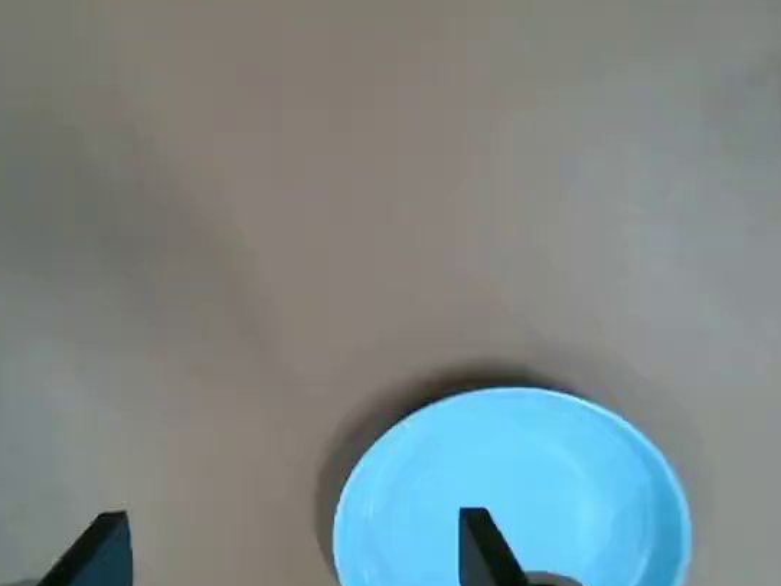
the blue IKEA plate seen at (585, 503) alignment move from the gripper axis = 16 centimetres right, then 7 centimetres down.
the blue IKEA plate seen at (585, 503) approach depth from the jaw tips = 17 centimetres.
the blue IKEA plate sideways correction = 16 centimetres right.
